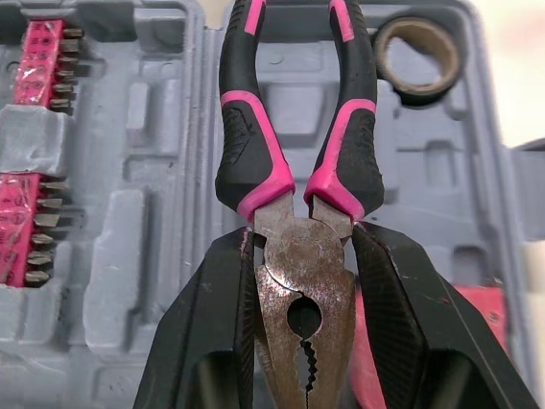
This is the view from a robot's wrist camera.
The estimated depth of the point at x=528, y=205 from the camera is 14.7 cm.
The point at x=485, y=218 has a depth from the camera of 15.4 cm.
Of the point at x=306, y=243 and the point at x=122, y=384, the one in front from the camera's view is the point at x=306, y=243.
Measured from the camera, the point at x=164, y=213 is 15.3 cm away.
